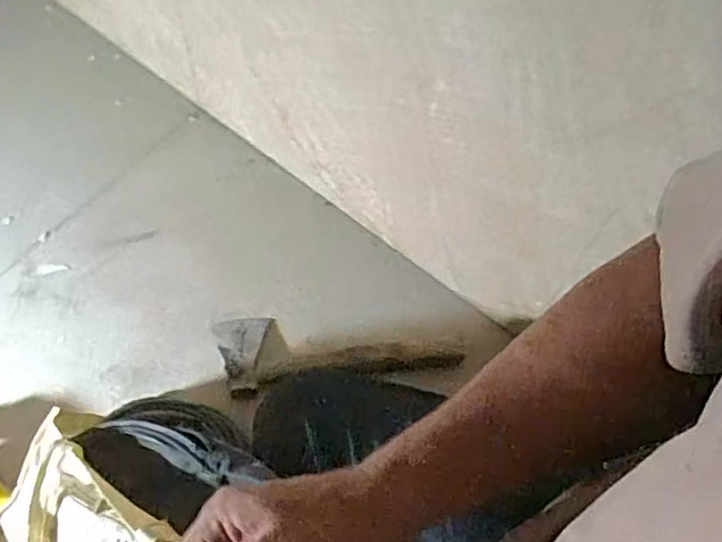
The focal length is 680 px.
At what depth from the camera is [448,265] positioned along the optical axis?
2.938 feet

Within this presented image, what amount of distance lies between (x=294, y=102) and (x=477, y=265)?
305 mm

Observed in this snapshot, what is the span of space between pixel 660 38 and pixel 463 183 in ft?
0.92

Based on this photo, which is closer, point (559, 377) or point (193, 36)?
point (559, 377)

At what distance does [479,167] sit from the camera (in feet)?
2.40

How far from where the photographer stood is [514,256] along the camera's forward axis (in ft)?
2.61

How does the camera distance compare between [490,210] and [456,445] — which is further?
[490,210]

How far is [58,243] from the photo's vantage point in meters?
0.91

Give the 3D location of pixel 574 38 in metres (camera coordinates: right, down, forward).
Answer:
(0.162, -0.174, 0.557)

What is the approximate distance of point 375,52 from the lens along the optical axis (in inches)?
27.98

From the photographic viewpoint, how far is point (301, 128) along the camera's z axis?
90.4 cm

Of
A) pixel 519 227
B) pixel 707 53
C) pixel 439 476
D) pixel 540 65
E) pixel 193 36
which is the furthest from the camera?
pixel 193 36

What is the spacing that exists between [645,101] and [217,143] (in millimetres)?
629

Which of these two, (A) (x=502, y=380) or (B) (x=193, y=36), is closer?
(A) (x=502, y=380)

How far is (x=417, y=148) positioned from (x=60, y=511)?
0.53 metres

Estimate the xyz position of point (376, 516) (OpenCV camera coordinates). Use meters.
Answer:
(0.008, 0.130, 0.346)

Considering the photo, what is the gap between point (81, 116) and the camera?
1.02m

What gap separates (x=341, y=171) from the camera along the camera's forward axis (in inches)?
35.76

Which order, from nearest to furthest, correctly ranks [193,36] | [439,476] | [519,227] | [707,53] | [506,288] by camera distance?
[439,476], [707,53], [519,227], [506,288], [193,36]

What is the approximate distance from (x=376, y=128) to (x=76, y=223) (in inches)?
17.30

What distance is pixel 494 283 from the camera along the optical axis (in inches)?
33.61

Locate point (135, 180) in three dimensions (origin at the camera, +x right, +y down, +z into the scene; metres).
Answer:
(-0.323, -0.126, 0.968)

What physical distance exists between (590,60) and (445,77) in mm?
148
